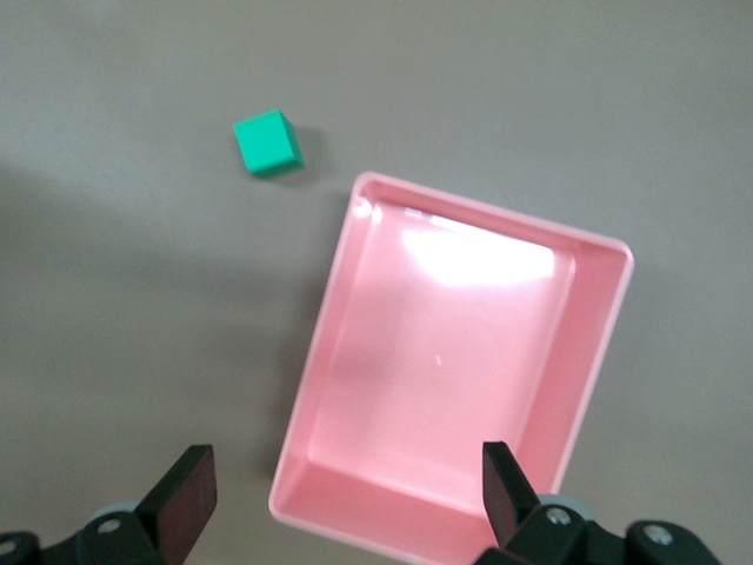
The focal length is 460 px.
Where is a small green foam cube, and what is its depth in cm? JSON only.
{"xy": [268, 143], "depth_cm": 44.1}
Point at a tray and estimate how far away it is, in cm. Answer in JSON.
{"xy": [594, 354], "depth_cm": 38.9}
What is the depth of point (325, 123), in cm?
48.5
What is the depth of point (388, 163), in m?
0.48
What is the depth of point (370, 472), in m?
0.50
